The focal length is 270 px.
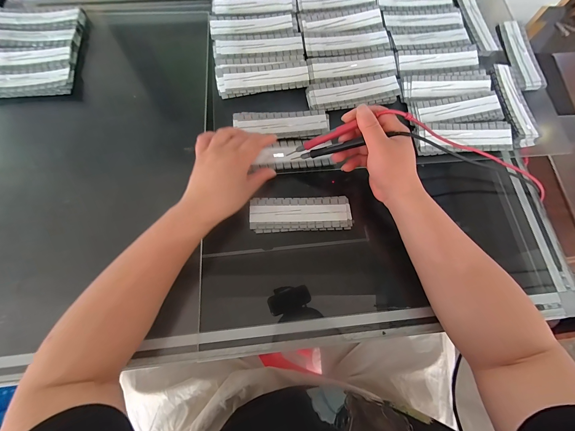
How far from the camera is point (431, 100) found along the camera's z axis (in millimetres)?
394

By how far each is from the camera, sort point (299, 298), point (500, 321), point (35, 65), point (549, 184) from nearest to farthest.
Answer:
point (500, 321)
point (35, 65)
point (549, 184)
point (299, 298)

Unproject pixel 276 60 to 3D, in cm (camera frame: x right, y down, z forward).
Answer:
(-1.7, -23.7, 40.7)

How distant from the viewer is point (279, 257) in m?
1.236

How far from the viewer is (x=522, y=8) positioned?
0.658 m

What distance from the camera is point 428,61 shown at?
41.9cm

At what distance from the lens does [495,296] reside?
0.843 feet

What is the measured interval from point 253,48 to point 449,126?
1.036 feet

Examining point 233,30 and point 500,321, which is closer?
point 500,321

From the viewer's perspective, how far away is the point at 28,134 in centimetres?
38.7

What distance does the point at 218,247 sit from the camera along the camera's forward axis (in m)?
1.003

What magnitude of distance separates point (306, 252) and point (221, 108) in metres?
0.905

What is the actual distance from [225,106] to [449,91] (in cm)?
33.9

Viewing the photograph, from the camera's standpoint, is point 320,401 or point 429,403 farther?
point 429,403

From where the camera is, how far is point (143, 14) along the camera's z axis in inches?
18.67

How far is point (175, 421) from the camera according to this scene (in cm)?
41.3

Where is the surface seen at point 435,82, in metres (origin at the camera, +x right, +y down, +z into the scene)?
(0.221, -0.200, 0.400)

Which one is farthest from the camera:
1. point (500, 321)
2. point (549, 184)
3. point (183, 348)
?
point (549, 184)

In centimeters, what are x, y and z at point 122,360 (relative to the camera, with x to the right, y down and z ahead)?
(-15.9, 14.0, 25.6)

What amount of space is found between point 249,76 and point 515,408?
0.484m

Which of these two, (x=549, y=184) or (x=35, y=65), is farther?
(x=549, y=184)

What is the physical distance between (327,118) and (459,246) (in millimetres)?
237

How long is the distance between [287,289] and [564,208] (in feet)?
1.866
